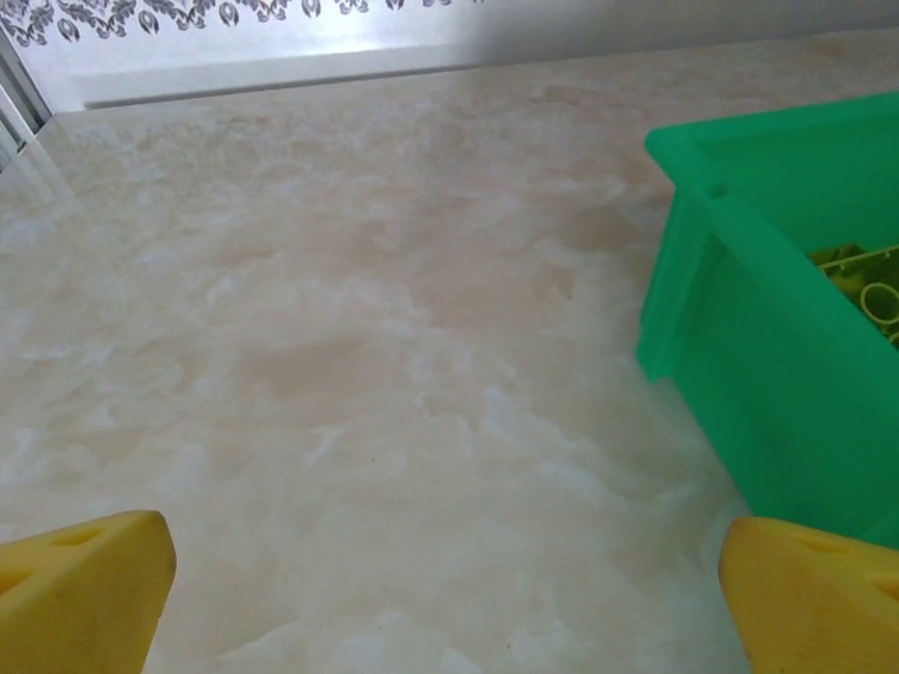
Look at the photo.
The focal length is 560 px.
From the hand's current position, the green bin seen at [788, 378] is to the right.
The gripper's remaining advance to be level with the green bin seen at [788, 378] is 49 mm.
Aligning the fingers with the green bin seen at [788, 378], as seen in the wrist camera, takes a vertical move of 5 mm up.
